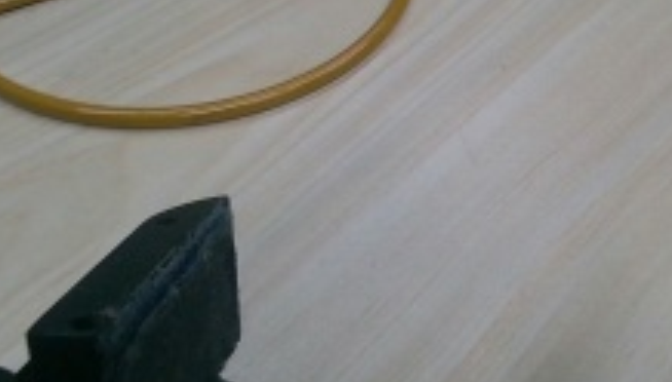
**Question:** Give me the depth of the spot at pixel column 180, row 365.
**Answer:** The camera is 8.1cm from the spot at pixel column 180, row 365.

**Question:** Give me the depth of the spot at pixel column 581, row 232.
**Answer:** The camera is 17.1cm from the spot at pixel column 581, row 232.

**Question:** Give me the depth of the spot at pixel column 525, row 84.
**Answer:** The camera is 20.3cm from the spot at pixel column 525, row 84.

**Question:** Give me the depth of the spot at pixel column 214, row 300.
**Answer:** The camera is 9.1cm from the spot at pixel column 214, row 300.

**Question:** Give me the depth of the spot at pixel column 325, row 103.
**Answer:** The camera is 20.1cm from the spot at pixel column 325, row 103.

